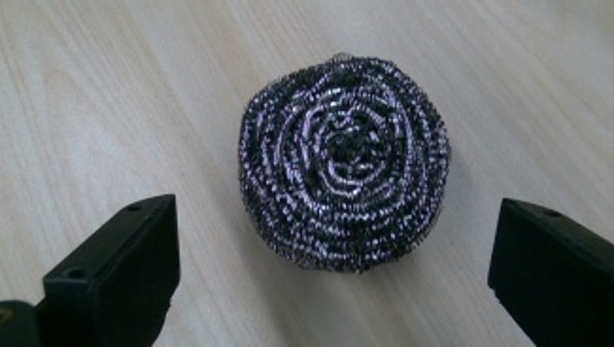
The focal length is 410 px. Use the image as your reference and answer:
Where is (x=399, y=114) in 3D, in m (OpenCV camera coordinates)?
(0.023, -0.015, 0.106)

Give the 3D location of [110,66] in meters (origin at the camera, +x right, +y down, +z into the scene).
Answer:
(-0.073, -0.040, 0.151)

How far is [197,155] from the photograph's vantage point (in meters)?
0.144

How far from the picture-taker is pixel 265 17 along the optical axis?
0.153 m

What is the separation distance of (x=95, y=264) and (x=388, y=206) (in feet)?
0.218

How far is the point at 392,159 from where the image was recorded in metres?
0.103

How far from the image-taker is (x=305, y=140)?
104 mm

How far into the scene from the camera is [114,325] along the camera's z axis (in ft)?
0.212

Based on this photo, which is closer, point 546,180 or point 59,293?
point 59,293

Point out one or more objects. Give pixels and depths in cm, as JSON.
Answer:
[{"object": "counter", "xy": [36, 74], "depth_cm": 15.1}]

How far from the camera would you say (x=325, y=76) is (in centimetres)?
10.8

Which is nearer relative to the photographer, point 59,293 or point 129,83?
point 59,293

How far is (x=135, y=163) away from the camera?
0.144m

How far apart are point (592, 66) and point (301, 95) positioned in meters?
0.108

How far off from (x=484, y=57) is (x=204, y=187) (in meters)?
0.108

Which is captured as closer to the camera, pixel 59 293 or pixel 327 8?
pixel 59 293

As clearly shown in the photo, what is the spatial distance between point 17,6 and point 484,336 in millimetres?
207

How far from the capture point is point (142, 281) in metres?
0.074
